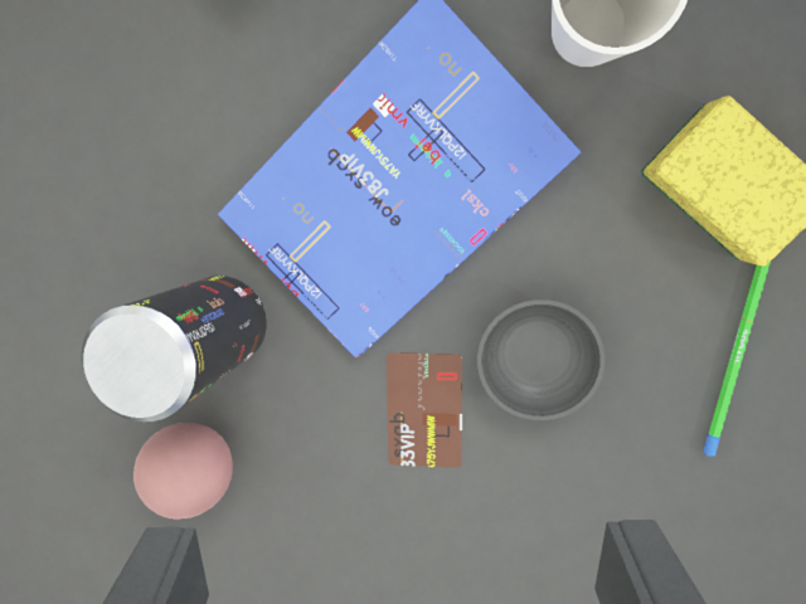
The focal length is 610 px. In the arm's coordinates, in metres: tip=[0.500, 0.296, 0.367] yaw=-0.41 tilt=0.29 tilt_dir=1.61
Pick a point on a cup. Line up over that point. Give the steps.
Cup: pixel (608, 27)
Where the gripper would land: (453, 308)
Error right in the image ~ 0.095 m
Error up in the image ~ 0.180 m
Image right, in the arm's axes = (cos(yaw), sin(yaw)) = (cos(-0.41), sin(-0.41)) = (0.917, -0.399)
Image up, in the arm's axes = (-sin(yaw), cos(yaw)) = (0.399, 0.917)
Move = error right * image right + error up * image up = 0.095 * (0.917, -0.399) + 0.180 * (0.399, 0.917) = (0.159, 0.127) m
New position = tip + move = (0.500, 0.296) + (0.159, 0.127) = (0.659, 0.423) m
Length of the move = sqrt(0.159**2 + 0.127**2) = 0.203 m
Lined up already (within 0.02 m)? 0.203 >= 0.02, so no
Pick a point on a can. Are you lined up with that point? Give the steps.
Can: pixel (171, 346)
Where the gripper would land: (453, 308)
Error right in the image ~ -0.145 m
Error up in the image ~ 0.001 m
Image right, in the arm's axes = (cos(yaw), sin(yaw)) = (cos(-0.41), sin(-0.41)) = (0.917, -0.399)
Image up, in the arm's axes = (-sin(yaw), cos(yaw)) = (0.399, 0.917)
Move = error right * image right + error up * image up = -0.145 * (0.917, -0.399) + 0.001 * (0.399, 0.917) = (-0.133, 0.059) m
New position = tip + move = (0.500, 0.296) + (-0.133, 0.059) = (0.367, 0.355) m
Length of the move = sqrt((-0.133)**2 + 0.059**2) = 0.145 m
Lined up (within 0.02 m)? 0.145 >= 0.02, so no
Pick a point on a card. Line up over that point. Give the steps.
Card: pixel (425, 409)
Where the gripper would land: (453, 308)
Error right in the image ~ -0.020 m
Error up in the image ~ -0.074 m
Image right, in the arm's axes = (cos(yaw), sin(yaw)) = (cos(-0.41), sin(-0.41)) = (0.917, -0.399)
Image up, in the arm's axes = (-sin(yaw), cos(yaw)) = (0.399, 0.917)
Move = error right * image right + error up * image up = -0.020 * (0.917, -0.399) + (-0.074) * (0.399, 0.917) = (-0.048, -0.060) m
New position = tip + move = (0.500, 0.296) + (-0.048, -0.060) = (0.452, 0.236) m
Length of the move = sqrt((-0.048)**2 + (-0.060)**2) = 0.077 m
Lined up already (within 0.02 m)? 0.077 >= 0.02, so no
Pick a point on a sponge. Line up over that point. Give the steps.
Sponge: pixel (733, 181)
Where the gripper would land: (453, 308)
Error right in the image ~ 0.164 m
Error up in the image ~ 0.085 m
Image right, in the arm's axes = (cos(yaw), sin(yaw)) = (cos(-0.41), sin(-0.41)) = (0.917, -0.399)
Image up, in the arm's axes = (-sin(yaw), cos(yaw)) = (0.399, 0.917)
Move = error right * image right + error up * image up = 0.164 * (0.917, -0.399) + 0.085 * (0.399, 0.917) = (0.184, 0.013) m
New position = tip + move = (0.500, 0.296) + (0.184, 0.013) = (0.684, 0.309) m
Length of the move = sqrt(0.184**2 + 0.013**2) = 0.184 m
Lined up already (within 0.02 m)? 0.184 >= 0.02, so no
